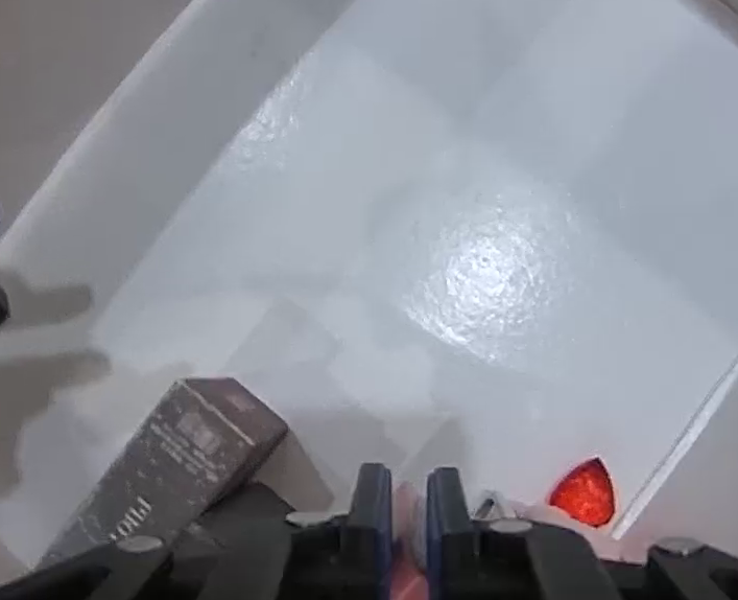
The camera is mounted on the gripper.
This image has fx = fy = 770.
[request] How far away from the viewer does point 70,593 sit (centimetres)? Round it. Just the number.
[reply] 8
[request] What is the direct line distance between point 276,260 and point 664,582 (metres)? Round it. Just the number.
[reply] 0.17
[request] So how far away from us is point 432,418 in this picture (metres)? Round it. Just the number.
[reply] 0.23
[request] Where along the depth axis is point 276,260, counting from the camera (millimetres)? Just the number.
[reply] 229
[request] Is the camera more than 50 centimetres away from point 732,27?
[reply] No
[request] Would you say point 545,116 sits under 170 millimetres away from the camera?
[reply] No
